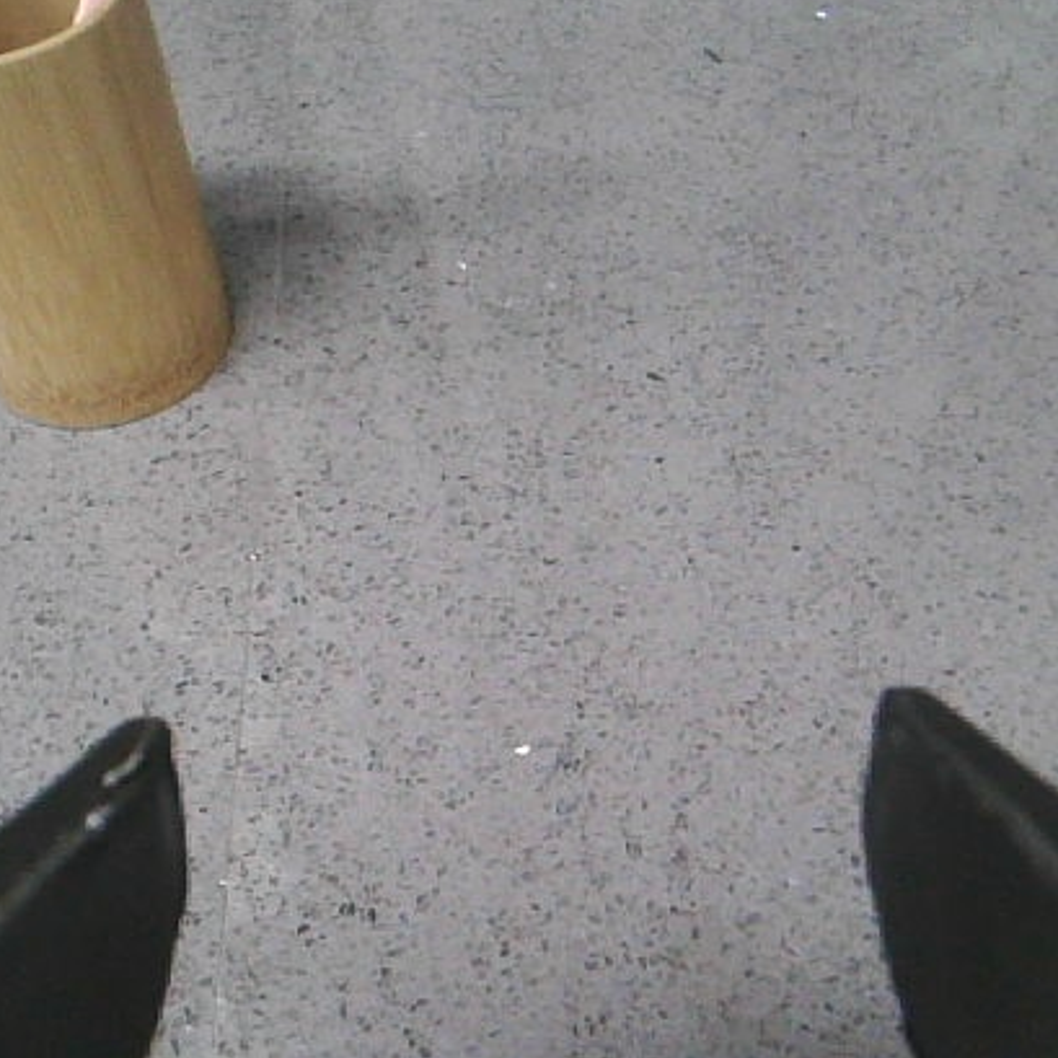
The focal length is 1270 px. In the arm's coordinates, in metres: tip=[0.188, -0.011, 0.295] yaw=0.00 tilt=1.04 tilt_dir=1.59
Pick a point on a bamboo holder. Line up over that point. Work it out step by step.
Bamboo holder: pixel (19, 130)
Going straight down, the gripper lands: below the image
Offset right in the image ≈ -0.122 m
Offset up in the image ≈ 0.201 m
Image right, in the arm's axes = (cos(yaw), sin(yaw)) = (cos(0.00), sin(0.00)) = (1.000, 0.000)
Image up, in the arm's axes = (-sin(yaw), cos(yaw)) = (0.000, 1.000)
Move = offset right × image right + offset up × image up = -0.122 × (1.000, 0.000) + 0.201 × (0.000, 1.000) = (-0.122, 0.201) m
New position = tip + move = (0.188, -0.011) + (-0.122, 0.201) = (0.066, 0.190) m
Length of the move = √((-0.122)² + 0.201²) = 0.235 m
Lined up before the move (within 0.02 m)? 0.235 ≥ 0.02, so no
